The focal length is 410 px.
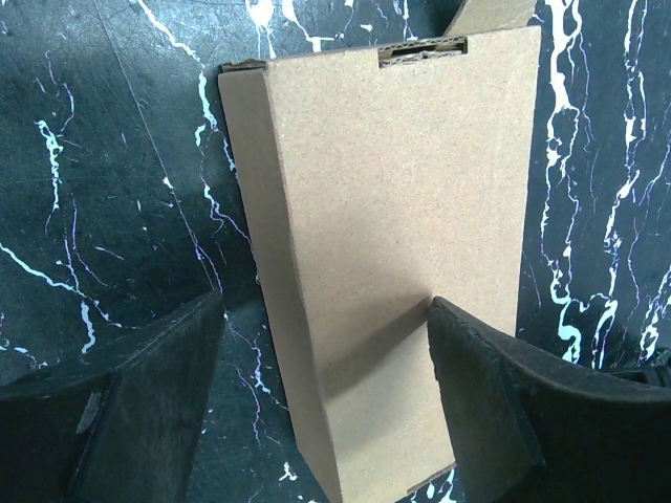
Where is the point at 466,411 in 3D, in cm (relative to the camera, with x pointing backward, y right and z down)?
(-10.6, 3.6, 4.1)

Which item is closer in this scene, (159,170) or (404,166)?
(404,166)

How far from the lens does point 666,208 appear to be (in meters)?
0.292

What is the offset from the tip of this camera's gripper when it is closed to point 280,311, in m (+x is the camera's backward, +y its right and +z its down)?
(-0.005, -0.016, 0.003)

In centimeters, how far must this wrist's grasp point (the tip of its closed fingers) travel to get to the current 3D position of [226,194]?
5.5

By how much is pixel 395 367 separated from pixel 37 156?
137 millimetres

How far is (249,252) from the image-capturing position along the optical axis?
0.543 feet

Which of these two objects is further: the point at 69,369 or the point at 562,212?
the point at 562,212

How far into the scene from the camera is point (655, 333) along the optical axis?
1.175 feet

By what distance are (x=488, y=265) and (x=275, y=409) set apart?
0.397 ft

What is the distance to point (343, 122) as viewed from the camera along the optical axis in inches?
4.21

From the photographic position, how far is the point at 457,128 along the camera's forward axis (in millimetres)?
124

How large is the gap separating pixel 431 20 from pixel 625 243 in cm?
22.4

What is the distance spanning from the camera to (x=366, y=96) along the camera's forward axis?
107 millimetres

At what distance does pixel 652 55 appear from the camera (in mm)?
228

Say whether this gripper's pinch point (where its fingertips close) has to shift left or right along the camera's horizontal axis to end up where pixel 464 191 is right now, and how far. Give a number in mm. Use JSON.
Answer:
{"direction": "right", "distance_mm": 47}

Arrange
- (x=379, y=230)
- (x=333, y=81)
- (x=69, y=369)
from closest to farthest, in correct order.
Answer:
(x=69, y=369) → (x=333, y=81) → (x=379, y=230)

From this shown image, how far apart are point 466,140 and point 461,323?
2.22 inches

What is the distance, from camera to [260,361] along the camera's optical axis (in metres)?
0.187

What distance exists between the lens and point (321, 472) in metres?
0.176

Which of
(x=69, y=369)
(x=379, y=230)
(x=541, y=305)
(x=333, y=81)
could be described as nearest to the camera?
(x=69, y=369)

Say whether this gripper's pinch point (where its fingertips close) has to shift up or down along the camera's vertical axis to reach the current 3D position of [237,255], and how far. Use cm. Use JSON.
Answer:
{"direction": "up", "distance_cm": 1.9}

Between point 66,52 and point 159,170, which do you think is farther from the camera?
point 159,170

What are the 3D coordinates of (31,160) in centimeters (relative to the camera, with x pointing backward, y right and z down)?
(-12.4, -9.1, -2.9)

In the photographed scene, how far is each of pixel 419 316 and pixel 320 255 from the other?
0.050 meters

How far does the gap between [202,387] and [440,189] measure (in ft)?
0.317

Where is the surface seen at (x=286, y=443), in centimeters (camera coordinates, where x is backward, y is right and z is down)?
(-21.2, -2.1, 9.8)
